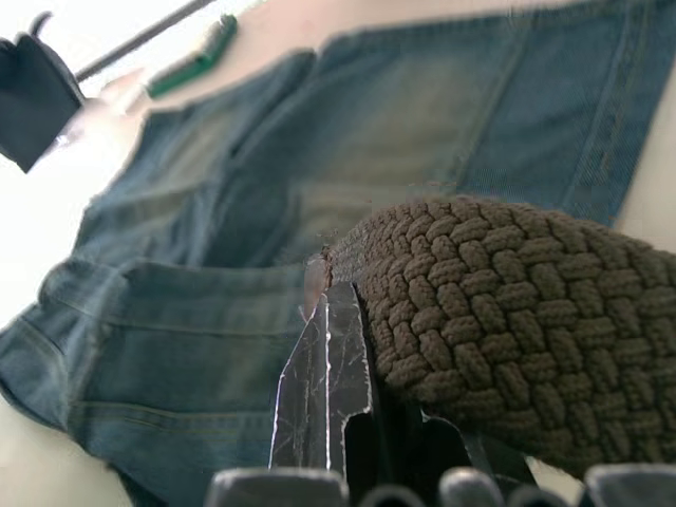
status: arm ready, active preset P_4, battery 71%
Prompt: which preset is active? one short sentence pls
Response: The active preset is P_4.

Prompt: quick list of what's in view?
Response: blue denim garment, brown chunky woven item, green and white stick-like object, dark object at top left, black gripper jaws

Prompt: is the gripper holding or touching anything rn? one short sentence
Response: The gripper's jaws look to be up against the brown chunky woven item.

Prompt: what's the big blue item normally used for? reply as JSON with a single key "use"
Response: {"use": "wearing as clothing"}

Prompt: Distance of the spot at pixel <292, 121> from the lens (m)? Round it. Leave out the unit.
Response: 0.35

